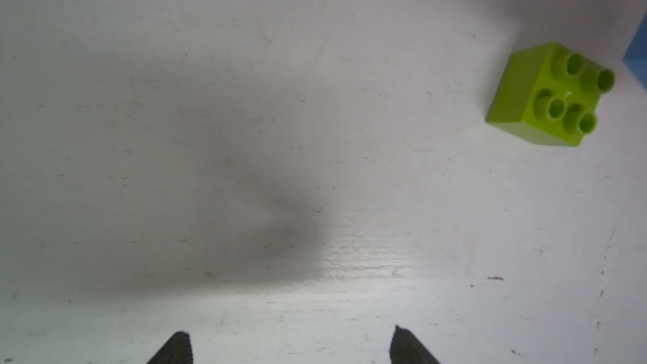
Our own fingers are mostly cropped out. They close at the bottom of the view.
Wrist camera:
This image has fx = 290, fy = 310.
You're looking through the wrist camera. How would you move to aim straight at the lime green lego brick in meters? Answer in JSON. Count left and down as positive. Answer: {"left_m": -0.106, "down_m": -0.068}
How far is it, along the gripper's heading, from the fingertips to the lime green lego brick in meters? Answer in JSON. Answer: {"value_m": 0.059}
